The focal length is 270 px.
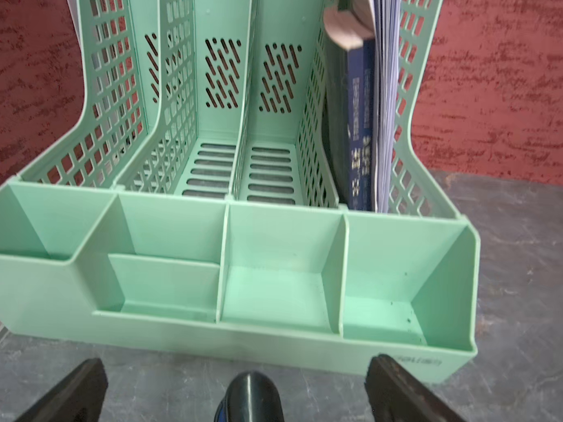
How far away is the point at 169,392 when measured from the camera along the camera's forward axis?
0.574 ft

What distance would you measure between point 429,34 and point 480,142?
0.811 ft

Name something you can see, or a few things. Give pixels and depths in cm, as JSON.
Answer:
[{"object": "green file organizer", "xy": [145, 336], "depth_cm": 17.7}]

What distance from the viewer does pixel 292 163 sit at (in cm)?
40.3

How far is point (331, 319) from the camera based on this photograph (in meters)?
0.203

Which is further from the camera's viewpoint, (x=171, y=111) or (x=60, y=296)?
(x=171, y=111)

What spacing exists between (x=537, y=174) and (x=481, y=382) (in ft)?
1.258

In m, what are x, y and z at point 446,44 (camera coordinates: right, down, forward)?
(0.197, -0.191, 0.374)

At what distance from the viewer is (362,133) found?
0.172 meters

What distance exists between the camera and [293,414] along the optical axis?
18.3 centimetres

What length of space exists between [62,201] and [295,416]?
217mm

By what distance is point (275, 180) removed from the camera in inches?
14.55

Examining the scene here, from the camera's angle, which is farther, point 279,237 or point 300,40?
point 300,40

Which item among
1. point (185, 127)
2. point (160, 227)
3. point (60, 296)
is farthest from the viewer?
point (185, 127)

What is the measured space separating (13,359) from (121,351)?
76 mm

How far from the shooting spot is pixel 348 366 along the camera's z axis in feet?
0.663

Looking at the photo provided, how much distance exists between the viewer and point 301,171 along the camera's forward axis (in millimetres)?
368

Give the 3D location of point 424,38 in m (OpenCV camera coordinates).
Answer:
(0.124, -0.144, 0.270)
